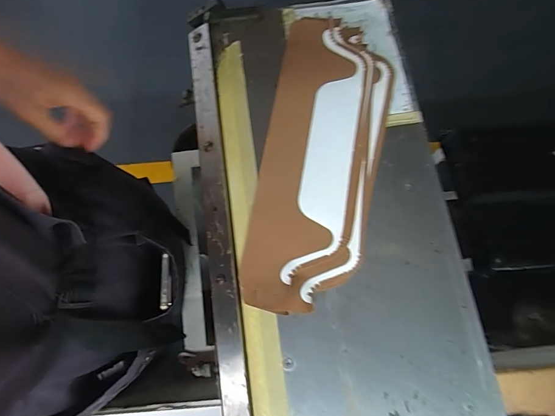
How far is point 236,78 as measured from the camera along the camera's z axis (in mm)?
524

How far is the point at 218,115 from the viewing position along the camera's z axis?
498 millimetres

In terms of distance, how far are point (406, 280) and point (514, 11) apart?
216.7 cm

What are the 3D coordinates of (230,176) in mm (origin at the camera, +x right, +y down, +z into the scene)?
(-63, -43, 477)

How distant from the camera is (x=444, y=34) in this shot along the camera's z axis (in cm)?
208.5

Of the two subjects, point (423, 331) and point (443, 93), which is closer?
point (423, 331)

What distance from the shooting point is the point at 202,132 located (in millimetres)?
499

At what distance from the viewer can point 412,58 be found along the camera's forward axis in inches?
86.60

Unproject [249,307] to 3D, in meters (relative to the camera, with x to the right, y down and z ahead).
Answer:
(-0.034, 0.121, 0.426)

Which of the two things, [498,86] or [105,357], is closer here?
[105,357]

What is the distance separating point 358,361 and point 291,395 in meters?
0.087

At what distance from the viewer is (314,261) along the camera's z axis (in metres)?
0.445

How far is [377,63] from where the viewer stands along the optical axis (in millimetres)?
521

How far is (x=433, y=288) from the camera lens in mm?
438

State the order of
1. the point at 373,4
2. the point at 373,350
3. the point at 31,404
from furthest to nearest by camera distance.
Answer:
the point at 373,4 > the point at 373,350 > the point at 31,404

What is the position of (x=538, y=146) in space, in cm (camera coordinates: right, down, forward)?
(61.8, -14.6, 84.5)

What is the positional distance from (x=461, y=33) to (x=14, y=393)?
246.1cm

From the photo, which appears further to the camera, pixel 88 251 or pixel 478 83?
pixel 478 83

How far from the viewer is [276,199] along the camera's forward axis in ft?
1.545

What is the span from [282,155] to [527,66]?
2.116m

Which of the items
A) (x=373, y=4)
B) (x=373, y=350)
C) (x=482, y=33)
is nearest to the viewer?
(x=373, y=350)

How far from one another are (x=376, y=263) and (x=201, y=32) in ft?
1.389

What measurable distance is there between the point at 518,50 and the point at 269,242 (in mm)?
2209
